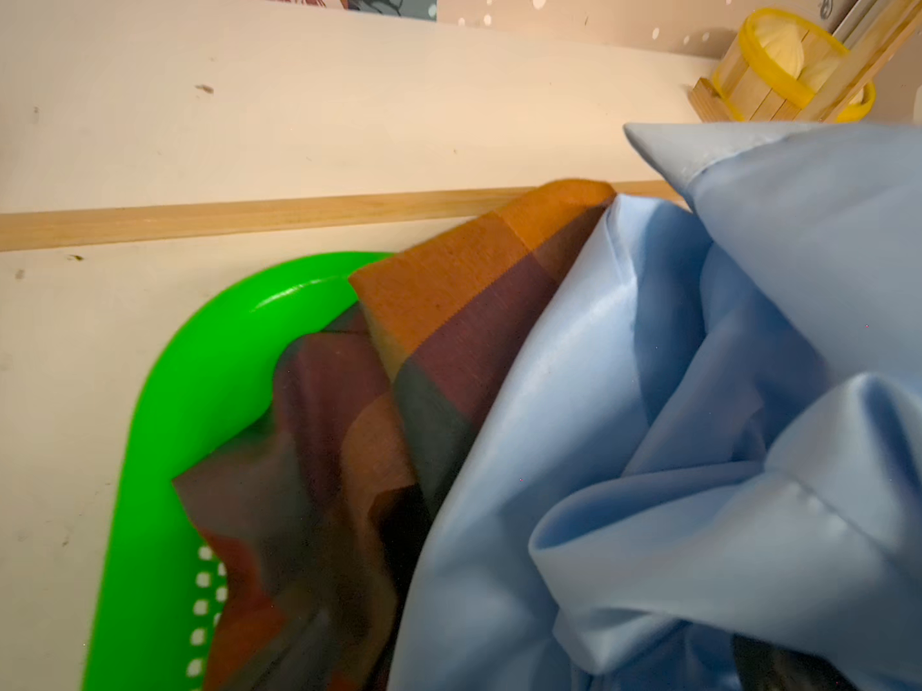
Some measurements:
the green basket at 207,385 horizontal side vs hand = left
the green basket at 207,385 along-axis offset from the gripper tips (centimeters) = 7.1
